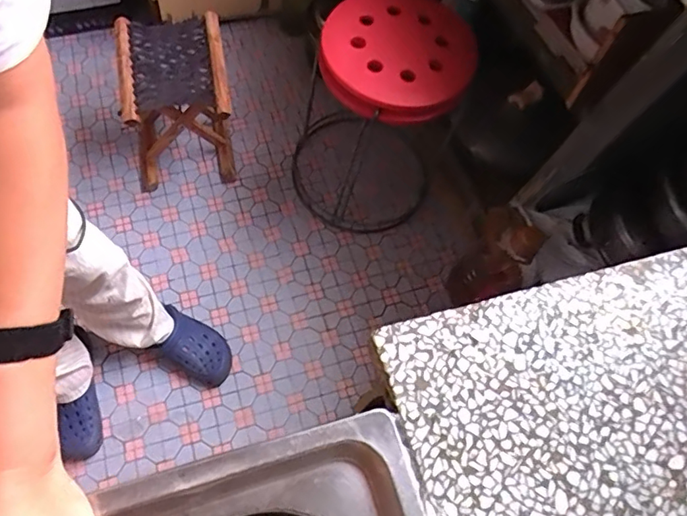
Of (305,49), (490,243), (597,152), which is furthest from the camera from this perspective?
(305,49)

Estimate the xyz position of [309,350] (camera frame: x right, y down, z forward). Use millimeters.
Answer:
(-82, 213, 1209)

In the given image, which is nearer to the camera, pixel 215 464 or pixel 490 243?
pixel 215 464

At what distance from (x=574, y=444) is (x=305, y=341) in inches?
33.57

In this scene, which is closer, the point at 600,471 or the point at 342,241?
the point at 600,471

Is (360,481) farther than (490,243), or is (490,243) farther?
(490,243)

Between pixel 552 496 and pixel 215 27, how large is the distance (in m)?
1.157

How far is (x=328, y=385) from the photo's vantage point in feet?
3.928

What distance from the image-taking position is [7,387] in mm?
286

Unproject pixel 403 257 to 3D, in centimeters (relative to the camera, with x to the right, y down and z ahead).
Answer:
(15.3, -0.2, 137.8)

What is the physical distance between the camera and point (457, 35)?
1022 mm

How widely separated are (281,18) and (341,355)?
3.322 ft

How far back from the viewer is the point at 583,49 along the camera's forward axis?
3.445 feet

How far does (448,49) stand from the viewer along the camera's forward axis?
100.6 cm

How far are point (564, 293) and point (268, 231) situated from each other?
37.16 inches

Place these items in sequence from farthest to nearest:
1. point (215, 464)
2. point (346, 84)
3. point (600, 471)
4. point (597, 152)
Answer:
point (597, 152) > point (346, 84) > point (600, 471) > point (215, 464)

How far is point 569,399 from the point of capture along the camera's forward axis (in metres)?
0.419

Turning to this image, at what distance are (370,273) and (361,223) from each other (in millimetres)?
130

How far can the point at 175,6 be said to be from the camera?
4.634 ft

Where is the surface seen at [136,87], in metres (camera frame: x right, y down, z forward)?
(-0.454, -0.374, 1.085)

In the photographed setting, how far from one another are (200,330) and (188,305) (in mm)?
85

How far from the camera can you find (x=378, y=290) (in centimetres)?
130.3

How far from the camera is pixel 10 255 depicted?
27.8cm
